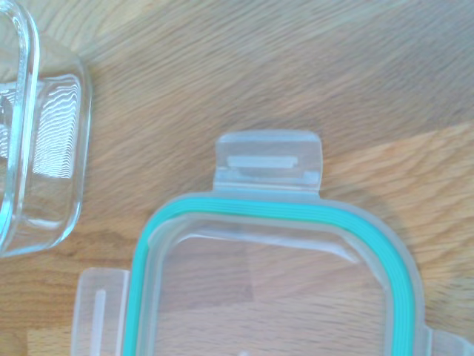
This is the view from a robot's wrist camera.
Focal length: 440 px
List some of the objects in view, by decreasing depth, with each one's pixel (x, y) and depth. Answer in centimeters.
- clear glass container: [46, 93], 22.8 cm
- clear plastic container lid: [258, 263], 18.5 cm

